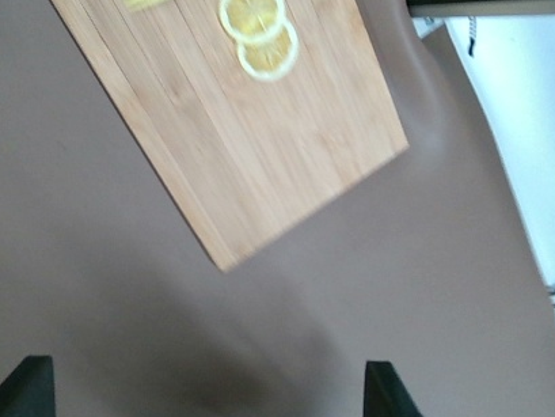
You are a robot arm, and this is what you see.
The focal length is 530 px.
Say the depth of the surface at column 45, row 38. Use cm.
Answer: The surface at column 45, row 38 lies at roughly 40.3 centimeters from the camera.
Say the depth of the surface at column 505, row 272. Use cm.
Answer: The surface at column 505, row 272 lies at roughly 71.3 centimeters from the camera.
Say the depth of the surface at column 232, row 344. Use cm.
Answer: The surface at column 232, row 344 lies at roughly 56.5 centimeters from the camera.
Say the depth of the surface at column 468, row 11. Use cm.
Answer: The surface at column 468, row 11 lies at roughly 46.2 centimeters from the camera.
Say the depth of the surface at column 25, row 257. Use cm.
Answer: The surface at column 25, row 257 lies at roughly 44.6 centimeters from the camera.
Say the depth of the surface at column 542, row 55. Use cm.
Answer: The surface at column 542, row 55 lies at roughly 62.8 centimeters from the camera.
